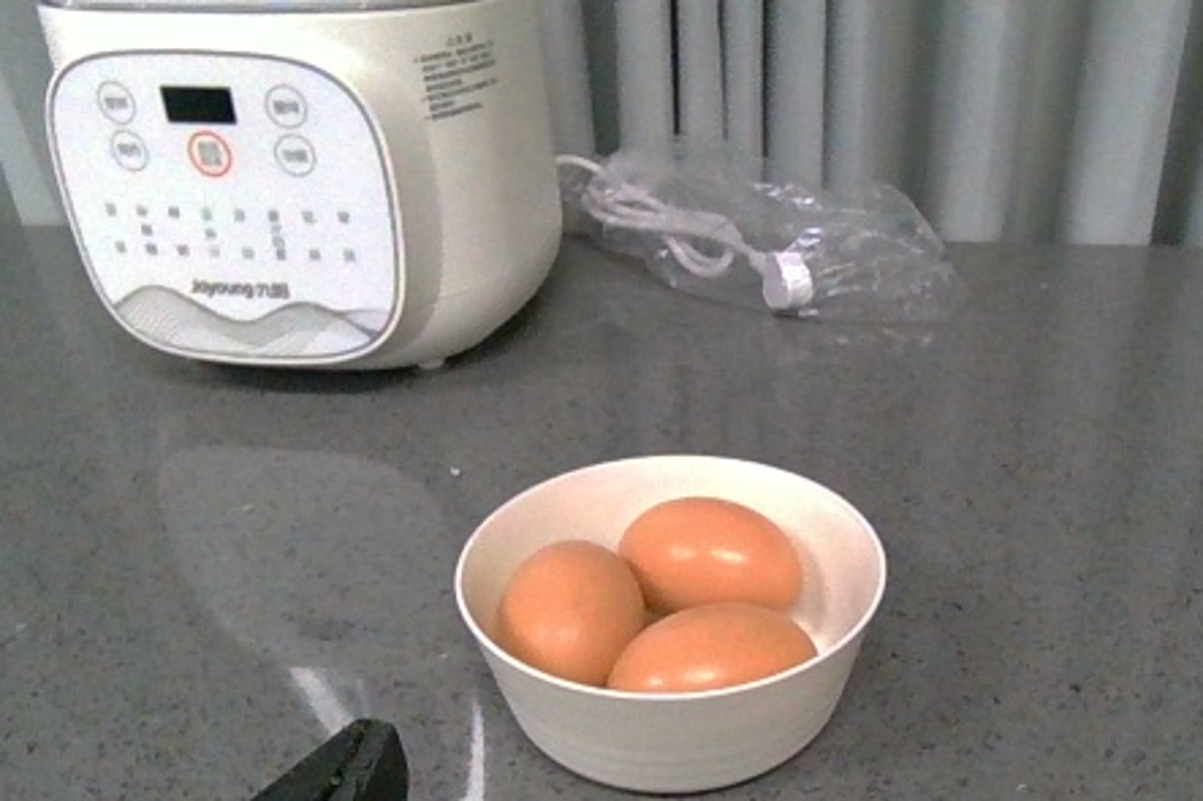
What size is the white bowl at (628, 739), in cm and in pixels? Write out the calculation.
Actual span ≈ 10.9 cm
Edge pixels: (468, 624), (867, 624)
Span in pixels = 867 - 468 = 399 px
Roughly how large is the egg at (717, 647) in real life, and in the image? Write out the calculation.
Actual span ≈ 4.9 cm
Edge pixels: (625, 647), (813, 647)
Span in pixels = 813 - 625 = 188 px
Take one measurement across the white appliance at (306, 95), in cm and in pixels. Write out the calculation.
Actual span ≈ 21.3 cm
Edge pixels: (50, 119), (542, 73)
Span in pixels = sqrt((542 - 50)^2 + (119 - 73)^2) = 494 px
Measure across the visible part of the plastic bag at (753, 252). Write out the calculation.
Actual span ≈ 7.3 cm
Edge pixels: (741, 306), (770, 176)
Span in pixels = sqrt((770 - 741)^2 + (306 - 176)^2) = 133 px
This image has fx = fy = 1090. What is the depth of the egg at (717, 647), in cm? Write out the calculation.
Depth = focal length * actual span / span in pixels = 1090 * 4.9 / 188 = 28.4 cm
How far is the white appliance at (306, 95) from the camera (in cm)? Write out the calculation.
Depth = focal length * actual span / span in pixels = 1090 * 21.3 / 494 = 47.0 cm
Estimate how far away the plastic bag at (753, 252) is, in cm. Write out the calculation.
Depth = focal length * actual span / span in pixels = 1090 * 7.3 / 133 = 59.8 cm
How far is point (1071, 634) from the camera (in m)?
0.349
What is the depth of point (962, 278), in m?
0.657
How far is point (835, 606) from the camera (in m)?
0.321
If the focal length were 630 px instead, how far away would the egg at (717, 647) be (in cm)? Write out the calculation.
Depth = focal length * actual span / span in pixels = 630 * 4.9 / 188 = 16.4 cm
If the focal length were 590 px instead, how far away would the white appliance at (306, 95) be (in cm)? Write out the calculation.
Depth = focal length * actual span / span in pixels = 590 * 21.3 / 494 = 25.4 cm
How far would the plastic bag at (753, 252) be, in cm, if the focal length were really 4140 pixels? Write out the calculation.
Depth = focal length * actual span / span in pixels = 4140 * 7.3 / 133 = 227.2 cm
